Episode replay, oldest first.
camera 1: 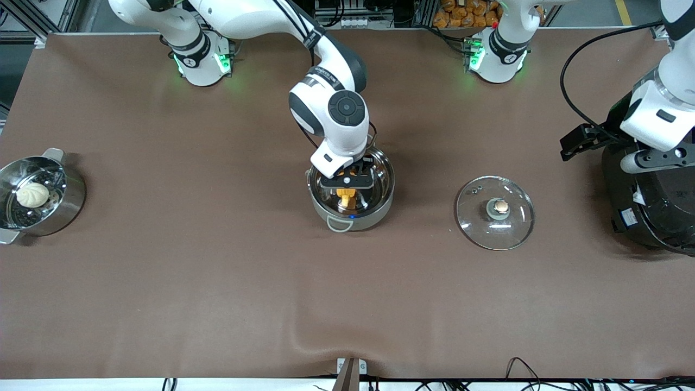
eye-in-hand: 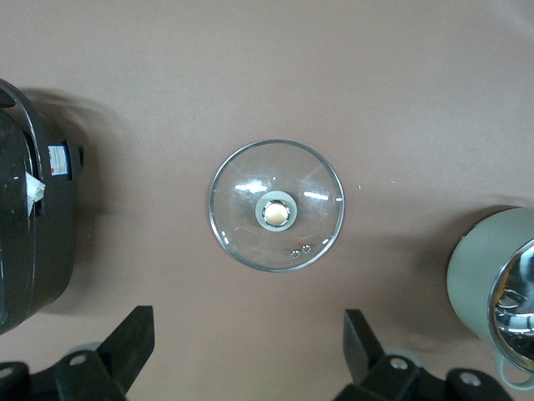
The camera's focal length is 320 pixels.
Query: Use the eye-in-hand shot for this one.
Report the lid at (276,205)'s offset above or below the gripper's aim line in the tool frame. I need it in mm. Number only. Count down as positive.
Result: -28
